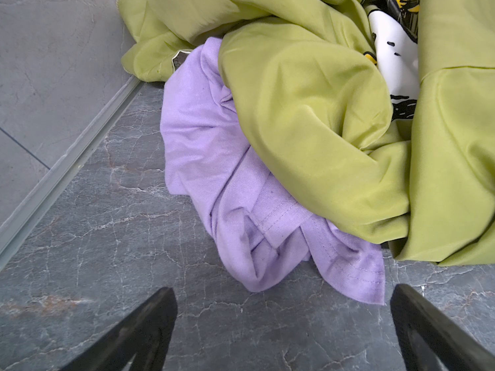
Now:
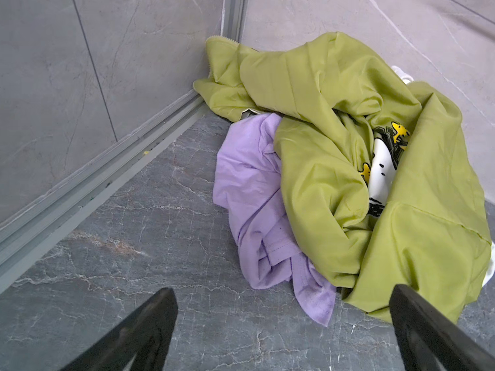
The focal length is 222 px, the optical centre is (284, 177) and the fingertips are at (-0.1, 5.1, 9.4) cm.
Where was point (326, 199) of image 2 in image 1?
[322, 119]
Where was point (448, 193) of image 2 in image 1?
out of view
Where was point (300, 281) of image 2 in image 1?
[324, 254]
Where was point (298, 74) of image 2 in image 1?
out of view
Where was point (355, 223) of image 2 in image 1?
[378, 138]
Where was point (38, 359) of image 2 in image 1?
out of view
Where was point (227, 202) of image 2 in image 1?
[183, 185]
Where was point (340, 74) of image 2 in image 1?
out of view
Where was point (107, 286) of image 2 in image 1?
[36, 370]
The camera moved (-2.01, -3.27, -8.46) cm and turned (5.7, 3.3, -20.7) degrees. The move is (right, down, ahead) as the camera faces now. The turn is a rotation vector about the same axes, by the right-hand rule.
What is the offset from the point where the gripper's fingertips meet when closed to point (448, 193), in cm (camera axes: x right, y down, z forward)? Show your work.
In image 1: out of view, so can't triangulate
Estimated depth ≈ 24.9 cm
Right of the camera = (x − centre x) × depth ÷ focal length = (448 − 284) × 24.9 ÷ 222 = 18.4 cm
Down from the camera = (y − centre y) × depth ÷ focal length = (193 − 177) × 24.9 ÷ 222 = 1.8 cm
From the fingertips = (right, down, depth) − fingertips = (18.4, 1.8, 24.9) − (-0.1, 5.1, 9.4) = (18.5, -3.3, 15.5) cm
Is that point where the fingertips would close? no
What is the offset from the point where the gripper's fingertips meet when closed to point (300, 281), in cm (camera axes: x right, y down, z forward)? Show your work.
In image 1: (324, 254)
Lens distortion: small
Without the rotation = (324, 254) rotated by (-5.7, -3.3, 20.7) degrees = (278, 286)
Parallax in x = 278 − 300 = -22 px
Pixels from centre = 278 − 284 = -6 px
Depth = (focal length × move right − pixels from centre × move ahead) ÷ parallax = (222 × (-2.01) − (-6) × (-8.46)) ÷ (-22) = (-446.22 − 50.76) ÷ (-22) = -496.98 ÷ (-22) = 22.6 cm
Right of the camera ≈ 1.6 cm
Down from the camera ≈ 9.9 cm
From the fingertips = (right, down, depth) − fingertips = (1.6, 9.9, 22.6) − (-0.1, 5.1, 9.4) = (1.7, 4.8, 13.2) cm
Is that point where the fingertips would close? no
